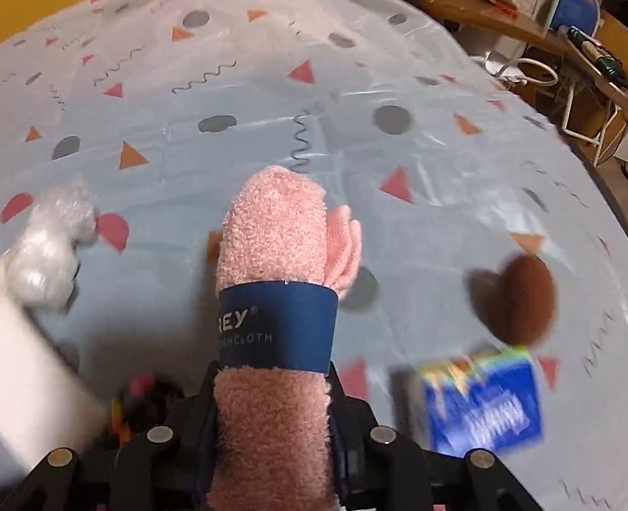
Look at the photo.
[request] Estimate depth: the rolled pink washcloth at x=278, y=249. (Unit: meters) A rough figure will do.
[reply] 0.10 m
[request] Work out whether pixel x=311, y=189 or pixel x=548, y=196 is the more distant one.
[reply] Pixel x=548, y=196
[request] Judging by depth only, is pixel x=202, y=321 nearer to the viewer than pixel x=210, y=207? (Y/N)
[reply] Y
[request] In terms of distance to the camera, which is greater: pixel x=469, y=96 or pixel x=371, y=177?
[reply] Pixel x=469, y=96
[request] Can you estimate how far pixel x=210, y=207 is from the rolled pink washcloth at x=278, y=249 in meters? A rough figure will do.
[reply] 0.13 m
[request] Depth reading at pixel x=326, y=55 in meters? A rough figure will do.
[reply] 0.27 m
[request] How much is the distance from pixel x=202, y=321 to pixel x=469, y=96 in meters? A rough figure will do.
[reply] 0.35 m
